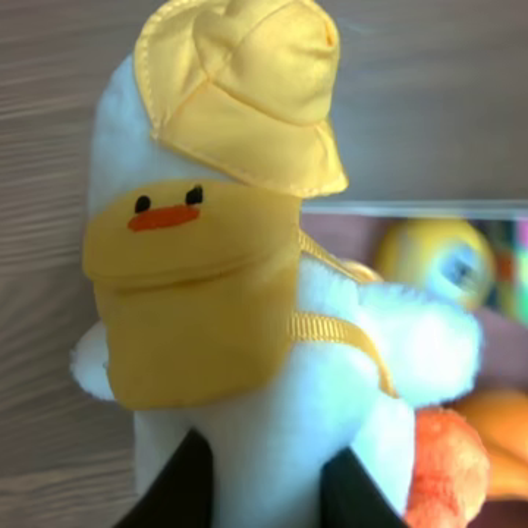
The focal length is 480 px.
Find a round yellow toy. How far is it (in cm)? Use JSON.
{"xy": [434, 254], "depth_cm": 24.9}
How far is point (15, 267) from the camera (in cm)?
28.2
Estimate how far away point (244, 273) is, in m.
0.082
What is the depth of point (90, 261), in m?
0.090
